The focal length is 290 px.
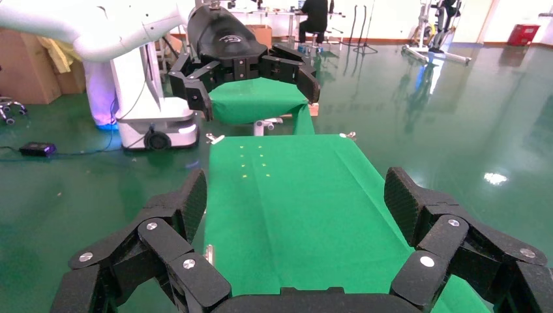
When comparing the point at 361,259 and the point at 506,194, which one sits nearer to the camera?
the point at 361,259

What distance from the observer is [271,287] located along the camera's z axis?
584mm

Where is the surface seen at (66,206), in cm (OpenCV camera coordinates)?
(-105.7, 23.3, 140.7)

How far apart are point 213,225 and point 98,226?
90.3cm

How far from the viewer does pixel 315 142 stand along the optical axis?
1.10 m

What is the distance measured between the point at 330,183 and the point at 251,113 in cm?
72.0

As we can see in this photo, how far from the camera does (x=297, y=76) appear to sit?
28.8cm

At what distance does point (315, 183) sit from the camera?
2.904 ft

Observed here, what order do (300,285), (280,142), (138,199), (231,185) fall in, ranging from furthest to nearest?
(138,199) → (280,142) → (231,185) → (300,285)

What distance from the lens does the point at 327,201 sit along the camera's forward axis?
2.664 ft

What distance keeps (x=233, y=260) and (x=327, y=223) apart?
0.26 meters

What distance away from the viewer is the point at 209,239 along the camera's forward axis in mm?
678

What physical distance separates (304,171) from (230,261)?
404 mm

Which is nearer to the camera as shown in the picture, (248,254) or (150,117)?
(248,254)

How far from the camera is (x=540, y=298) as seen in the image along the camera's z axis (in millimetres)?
79

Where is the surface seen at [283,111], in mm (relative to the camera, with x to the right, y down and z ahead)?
(29, -249, 1483)

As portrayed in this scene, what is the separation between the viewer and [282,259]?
2.114 feet

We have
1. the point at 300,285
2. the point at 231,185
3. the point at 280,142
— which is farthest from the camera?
the point at 280,142

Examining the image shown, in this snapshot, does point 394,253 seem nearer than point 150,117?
Yes

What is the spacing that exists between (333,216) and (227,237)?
0.28 meters

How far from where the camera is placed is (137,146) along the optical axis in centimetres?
184.3

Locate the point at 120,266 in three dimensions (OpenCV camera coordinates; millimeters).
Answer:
(-51, 35, 92)

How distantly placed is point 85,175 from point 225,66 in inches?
67.34
